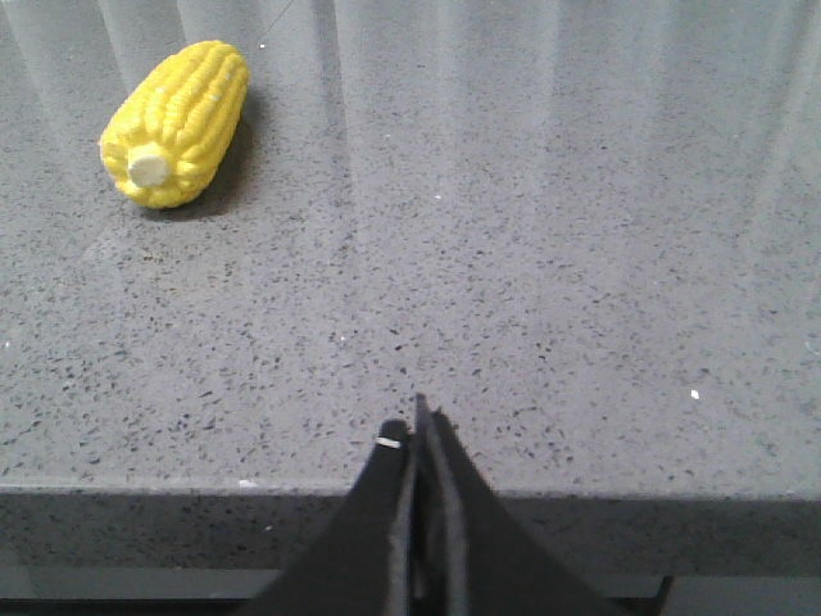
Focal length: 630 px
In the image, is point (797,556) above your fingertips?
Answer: No.
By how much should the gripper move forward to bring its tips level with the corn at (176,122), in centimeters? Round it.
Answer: 18 centimeters ahead.
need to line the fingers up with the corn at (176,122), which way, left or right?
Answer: I'd say left.
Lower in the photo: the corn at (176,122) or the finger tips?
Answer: The finger tips are lower in the photo.
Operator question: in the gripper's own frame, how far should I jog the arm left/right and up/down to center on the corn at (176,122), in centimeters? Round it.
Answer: Shift 10 centimeters left and 4 centimeters up.
